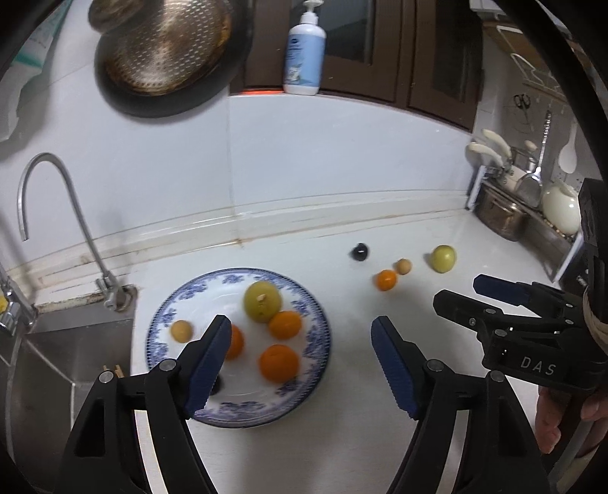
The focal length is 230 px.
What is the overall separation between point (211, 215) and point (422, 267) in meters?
0.379

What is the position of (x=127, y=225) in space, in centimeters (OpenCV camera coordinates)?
(-29.1, -5.6, 31.1)

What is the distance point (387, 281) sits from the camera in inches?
12.43

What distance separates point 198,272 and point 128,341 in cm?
15.4

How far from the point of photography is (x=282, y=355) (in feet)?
0.683

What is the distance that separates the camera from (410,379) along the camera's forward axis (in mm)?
67

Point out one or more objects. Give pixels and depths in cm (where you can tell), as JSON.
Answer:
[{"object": "curved tap", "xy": [77, 207]}, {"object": "pump bottle", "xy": [304, 57], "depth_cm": 26.1}, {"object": "steel sink", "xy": [68, 342]}, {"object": "round metal strainer", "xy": [163, 49]}]

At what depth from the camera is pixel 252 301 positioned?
0.824ft

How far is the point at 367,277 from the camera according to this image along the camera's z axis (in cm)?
35.3

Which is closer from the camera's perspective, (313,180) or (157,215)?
(157,215)

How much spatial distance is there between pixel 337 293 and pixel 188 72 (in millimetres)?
357

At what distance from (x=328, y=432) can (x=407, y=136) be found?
52.3 centimetres

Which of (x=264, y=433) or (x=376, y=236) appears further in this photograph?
(x=376, y=236)

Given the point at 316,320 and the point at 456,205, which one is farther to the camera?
the point at 456,205

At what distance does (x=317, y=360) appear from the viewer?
0.749ft

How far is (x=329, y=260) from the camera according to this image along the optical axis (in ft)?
1.242

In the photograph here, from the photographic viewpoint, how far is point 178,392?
0.204 ft

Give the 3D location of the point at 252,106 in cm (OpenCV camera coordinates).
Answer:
(-7.1, -22.1, 28.4)
